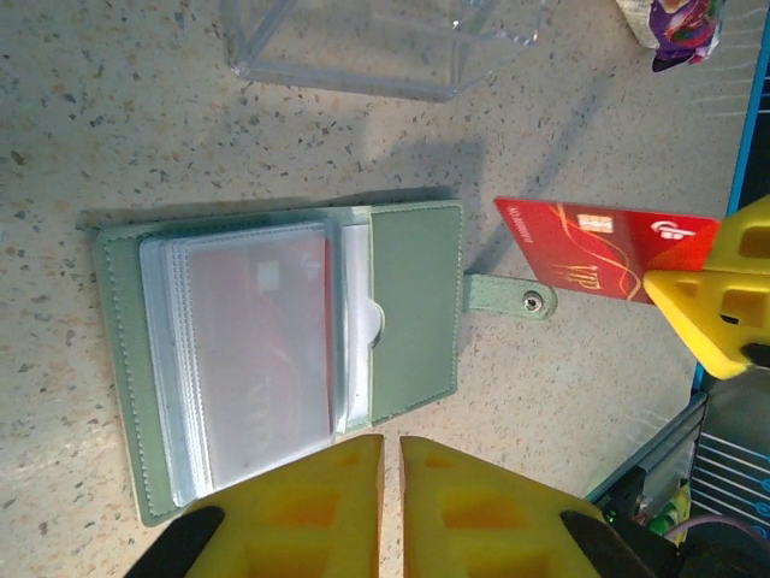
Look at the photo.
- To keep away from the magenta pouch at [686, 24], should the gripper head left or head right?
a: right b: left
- b
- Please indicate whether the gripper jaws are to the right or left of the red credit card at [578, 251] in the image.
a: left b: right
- a
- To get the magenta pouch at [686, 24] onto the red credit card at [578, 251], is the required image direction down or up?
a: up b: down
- b
